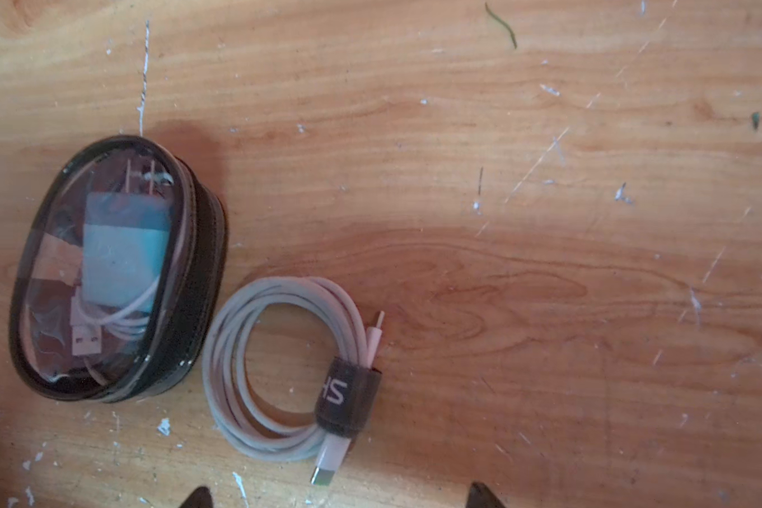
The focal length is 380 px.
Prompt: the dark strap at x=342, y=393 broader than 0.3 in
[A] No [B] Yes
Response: B

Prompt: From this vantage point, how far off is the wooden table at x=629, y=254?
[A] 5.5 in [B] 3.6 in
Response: A

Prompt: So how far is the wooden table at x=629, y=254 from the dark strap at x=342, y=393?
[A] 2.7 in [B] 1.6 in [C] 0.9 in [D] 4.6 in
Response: D

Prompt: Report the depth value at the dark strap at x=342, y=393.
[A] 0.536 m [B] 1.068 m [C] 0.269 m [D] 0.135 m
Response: D

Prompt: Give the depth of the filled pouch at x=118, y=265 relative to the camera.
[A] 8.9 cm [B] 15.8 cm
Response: B

